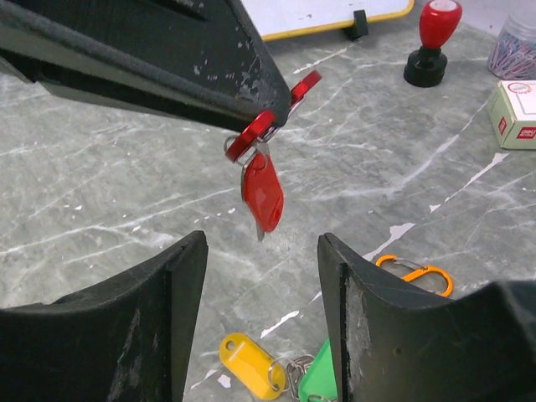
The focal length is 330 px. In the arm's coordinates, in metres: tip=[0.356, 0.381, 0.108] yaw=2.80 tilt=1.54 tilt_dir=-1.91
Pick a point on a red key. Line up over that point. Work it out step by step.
Red key: at (262, 191)
Where the gripper would land: (267, 235)
Offset right in the picture: about 0.003 m
Offset up in the picture: about -0.002 m
Picture right, in the arm's axes = (cos(yaw), sin(yaw)) = (cos(2.80), sin(2.80)) = (-0.942, 0.335)
Picture up, in the arm's axes = (-sin(yaw), cos(yaw)) = (-0.335, -0.942)
Move = offset right * picture right + offset up * picture up = 0.003 * (-0.942, 0.335) + (-0.002) * (-0.335, -0.942) = (-0.002, 0.003) m
Goal = tip + move = (0.356, 0.381) + (-0.002, 0.003) = (0.354, 0.384) m
Distance to move = sqrt((-0.002)^2 + 0.003^2) = 0.004 m
Lined up to begin with (within 0.02 m)? 0.004 < 0.02, so yes
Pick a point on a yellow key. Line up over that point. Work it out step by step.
Yellow key: at (244, 353)
Where the gripper would land: (267, 235)
Offset right in the picture: about -0.026 m
Offset up in the picture: about -0.028 m
Picture right, in the arm's axes = (cos(yaw), sin(yaw)) = (cos(2.80), sin(2.80)) = (-0.942, 0.335)
Picture up, in the arm's axes = (-sin(yaw), cos(yaw)) = (-0.335, -0.942)
Move = offset right * picture right + offset up * picture up = -0.026 * (-0.942, 0.335) + (-0.028) * (-0.335, -0.942) = (0.034, 0.018) m
Goal = tip + move = (0.356, 0.381) + (0.034, 0.018) = (0.390, 0.399) m
Distance to move = sqrt(0.034^2 + 0.018^2) = 0.038 m
Lined up to begin with (within 0.02 m)? 0.038 >= 0.02, so no
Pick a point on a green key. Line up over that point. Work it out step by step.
Green key: at (318, 377)
Where the gripper would land: (267, 235)
Offset right in the picture: about 0.020 m
Offset up in the picture: about -0.043 m
Picture right, in the arm's axes = (cos(yaw), sin(yaw)) = (cos(2.80), sin(2.80)) = (-0.942, 0.335)
Picture up, in the arm's axes = (-sin(yaw), cos(yaw)) = (-0.335, -0.942)
Move = offset right * picture right + offset up * picture up = 0.020 * (-0.942, 0.335) + (-0.043) * (-0.335, -0.942) = (-0.004, 0.047) m
Goal = tip + move = (0.356, 0.381) + (-0.004, 0.047) = (0.352, 0.428) m
Distance to move = sqrt((-0.004)^2 + 0.047^2) = 0.047 m
Lined up to begin with (within 0.02 m)? 0.047 >= 0.02, so no
